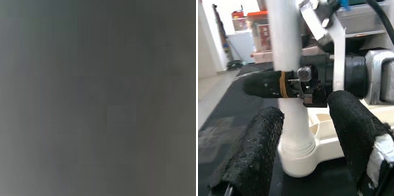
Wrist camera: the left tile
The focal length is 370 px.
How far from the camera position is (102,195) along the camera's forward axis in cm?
5.2

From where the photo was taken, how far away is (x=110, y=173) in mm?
50

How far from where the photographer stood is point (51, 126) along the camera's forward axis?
0.156 feet

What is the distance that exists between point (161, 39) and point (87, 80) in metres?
0.010

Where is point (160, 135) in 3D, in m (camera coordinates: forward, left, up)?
(0.049, -0.008, -0.005)

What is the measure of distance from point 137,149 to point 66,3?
2.1 centimetres

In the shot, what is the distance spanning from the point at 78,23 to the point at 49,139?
15mm

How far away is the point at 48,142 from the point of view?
49mm

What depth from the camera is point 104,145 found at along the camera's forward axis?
0.049 m

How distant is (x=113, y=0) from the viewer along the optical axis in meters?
0.043

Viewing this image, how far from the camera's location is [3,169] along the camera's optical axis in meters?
0.053

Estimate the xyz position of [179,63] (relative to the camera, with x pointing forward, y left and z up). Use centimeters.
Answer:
(4.6, -1.0, 0.4)

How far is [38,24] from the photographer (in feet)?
0.145

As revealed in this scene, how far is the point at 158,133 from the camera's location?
4.9cm

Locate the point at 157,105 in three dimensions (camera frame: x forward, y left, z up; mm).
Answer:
(48, -8, -1)
